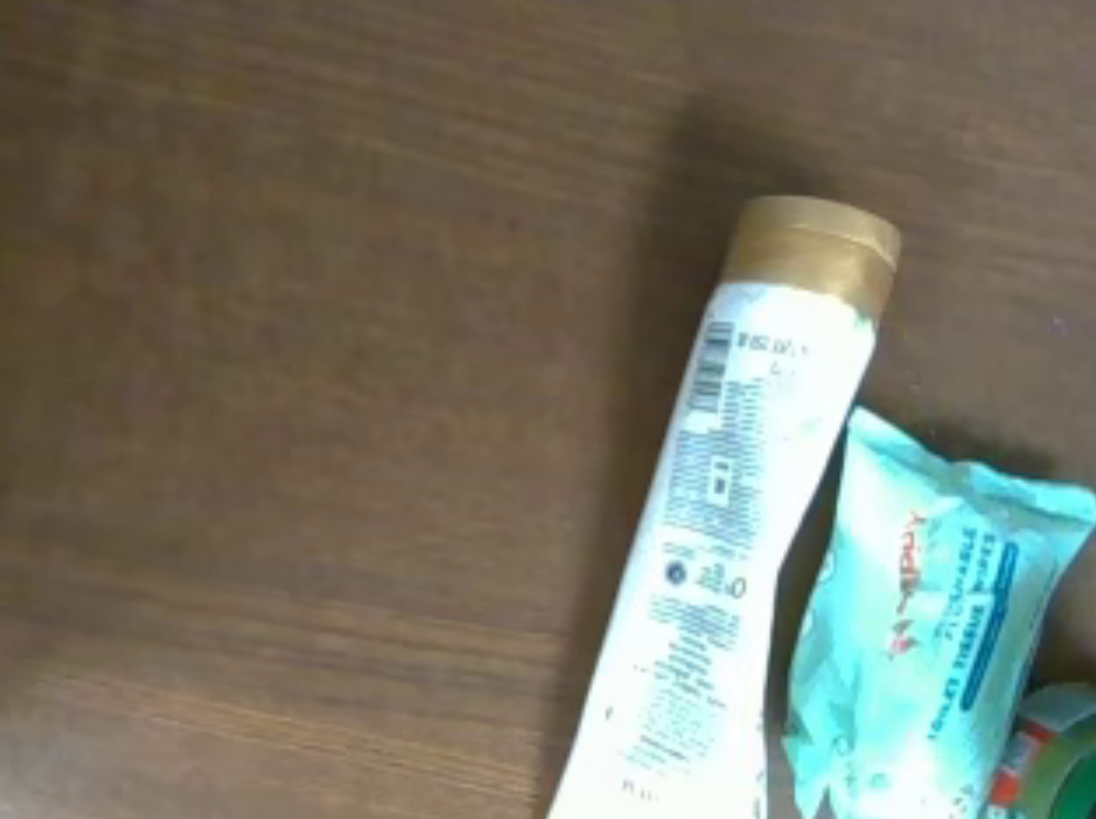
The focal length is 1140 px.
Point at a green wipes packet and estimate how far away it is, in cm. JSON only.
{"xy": [961, 537], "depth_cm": 32.0}
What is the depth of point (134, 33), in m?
0.355
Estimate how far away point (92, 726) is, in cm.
35.3
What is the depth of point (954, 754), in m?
0.317
